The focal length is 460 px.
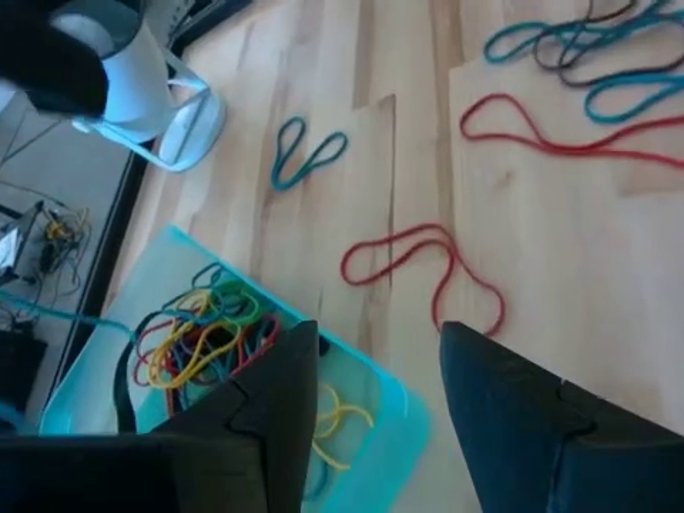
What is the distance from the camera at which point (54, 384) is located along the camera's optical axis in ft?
1.491

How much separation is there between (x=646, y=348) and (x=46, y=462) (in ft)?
0.752

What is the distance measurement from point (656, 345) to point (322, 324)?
0.615ft

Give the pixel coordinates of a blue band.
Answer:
[284,184]

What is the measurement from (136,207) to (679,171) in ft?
1.724

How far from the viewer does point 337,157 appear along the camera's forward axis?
1.230 feet

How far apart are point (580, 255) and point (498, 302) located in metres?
0.047

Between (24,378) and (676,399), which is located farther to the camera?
(24,378)

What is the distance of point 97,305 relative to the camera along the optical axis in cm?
49.8

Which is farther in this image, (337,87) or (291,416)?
(337,87)

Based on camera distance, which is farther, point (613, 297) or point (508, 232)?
point (508, 232)

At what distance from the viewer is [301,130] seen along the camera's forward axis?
1.364 ft

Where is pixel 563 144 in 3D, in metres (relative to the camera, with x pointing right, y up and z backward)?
(0.127, 0.064, -0.264)

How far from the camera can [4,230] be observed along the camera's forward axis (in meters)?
3.292

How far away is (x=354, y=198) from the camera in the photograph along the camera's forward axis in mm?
344

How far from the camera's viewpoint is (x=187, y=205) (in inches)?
18.99

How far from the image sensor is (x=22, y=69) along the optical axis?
148mm

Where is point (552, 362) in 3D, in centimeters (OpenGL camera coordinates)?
(10.1, -5.1, -22.1)
